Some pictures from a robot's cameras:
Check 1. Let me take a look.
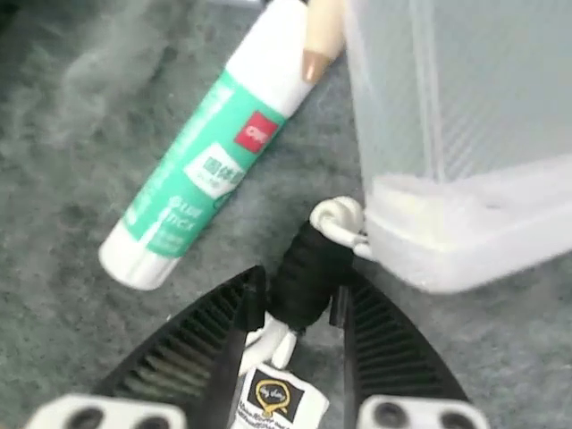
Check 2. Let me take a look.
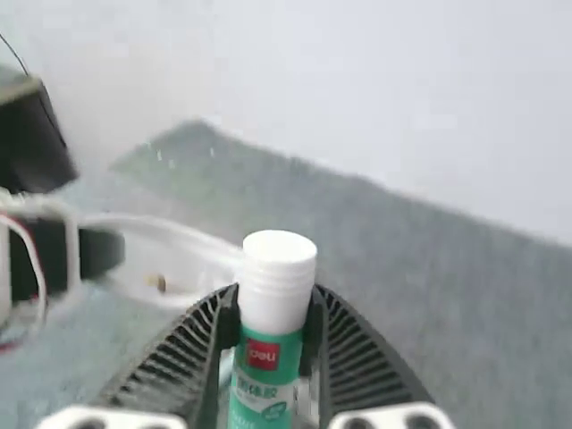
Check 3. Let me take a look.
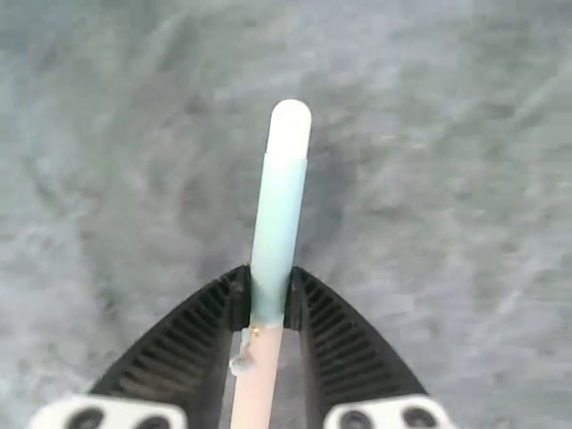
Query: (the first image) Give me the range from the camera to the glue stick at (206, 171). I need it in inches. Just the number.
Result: 4.9
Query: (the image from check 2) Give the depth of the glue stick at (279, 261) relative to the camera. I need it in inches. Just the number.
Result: 4.3
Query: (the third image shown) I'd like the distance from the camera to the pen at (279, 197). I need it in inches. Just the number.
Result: 4.5
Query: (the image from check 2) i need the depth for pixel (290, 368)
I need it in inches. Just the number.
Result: 4.8
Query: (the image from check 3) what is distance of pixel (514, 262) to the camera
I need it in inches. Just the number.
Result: 5.5
